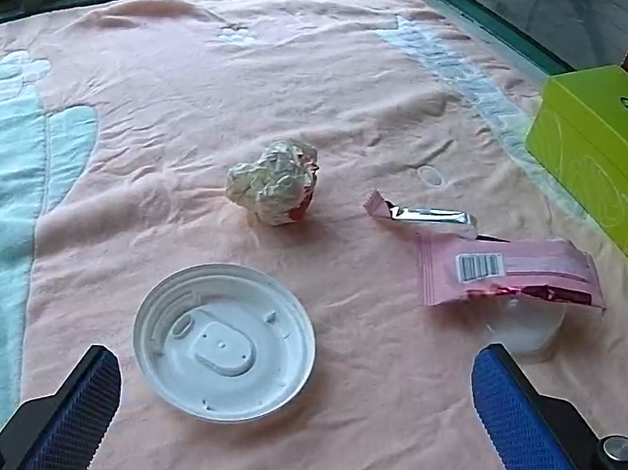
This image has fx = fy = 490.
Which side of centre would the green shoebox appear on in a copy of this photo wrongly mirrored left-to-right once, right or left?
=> Left
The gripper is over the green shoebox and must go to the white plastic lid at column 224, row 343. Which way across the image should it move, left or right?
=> Left
